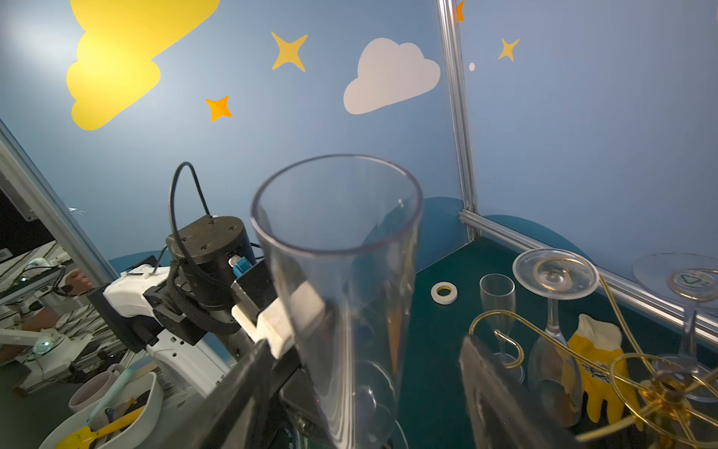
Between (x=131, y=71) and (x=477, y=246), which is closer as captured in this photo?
(x=131, y=71)

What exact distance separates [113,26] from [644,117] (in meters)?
0.990

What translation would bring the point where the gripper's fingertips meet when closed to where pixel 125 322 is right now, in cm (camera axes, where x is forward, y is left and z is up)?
(27.9, 34.8, -11.4)

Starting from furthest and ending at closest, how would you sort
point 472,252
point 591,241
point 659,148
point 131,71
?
point 472,252
point 591,241
point 131,71
point 659,148

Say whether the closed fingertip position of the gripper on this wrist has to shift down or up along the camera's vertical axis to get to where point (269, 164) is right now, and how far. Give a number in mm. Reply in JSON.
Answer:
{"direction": "up", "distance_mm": 149}

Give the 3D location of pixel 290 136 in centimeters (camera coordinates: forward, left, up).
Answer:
(65.9, 18.6, 16.8)

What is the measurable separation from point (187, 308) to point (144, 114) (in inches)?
19.65

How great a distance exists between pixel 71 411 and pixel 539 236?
4.270ft

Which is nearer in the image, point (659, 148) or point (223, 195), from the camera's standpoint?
point (659, 148)

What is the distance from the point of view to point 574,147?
0.541 m

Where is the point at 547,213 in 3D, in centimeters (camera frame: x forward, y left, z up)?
(66.0, -48.8, -2.4)

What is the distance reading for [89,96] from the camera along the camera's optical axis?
20.02 inches

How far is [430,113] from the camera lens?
783 mm

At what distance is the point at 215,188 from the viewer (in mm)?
629

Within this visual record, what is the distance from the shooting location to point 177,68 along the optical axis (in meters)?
0.545

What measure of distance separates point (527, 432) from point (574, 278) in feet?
0.842

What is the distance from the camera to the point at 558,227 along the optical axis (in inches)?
25.33

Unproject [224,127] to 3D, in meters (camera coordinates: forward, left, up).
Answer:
(0.603, 0.329, 0.172)

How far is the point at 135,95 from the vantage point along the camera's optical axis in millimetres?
533

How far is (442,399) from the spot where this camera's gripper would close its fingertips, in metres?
0.537

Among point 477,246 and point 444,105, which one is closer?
point 444,105

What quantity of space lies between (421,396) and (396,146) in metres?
0.593

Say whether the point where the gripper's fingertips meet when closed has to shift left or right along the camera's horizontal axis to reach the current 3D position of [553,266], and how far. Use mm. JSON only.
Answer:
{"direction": "right", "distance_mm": 205}

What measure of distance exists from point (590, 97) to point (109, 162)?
3.267ft

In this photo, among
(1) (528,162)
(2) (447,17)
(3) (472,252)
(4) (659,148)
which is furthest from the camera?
(3) (472,252)

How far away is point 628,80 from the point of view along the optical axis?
42.5 cm

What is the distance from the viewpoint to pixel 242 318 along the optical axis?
6.23 inches
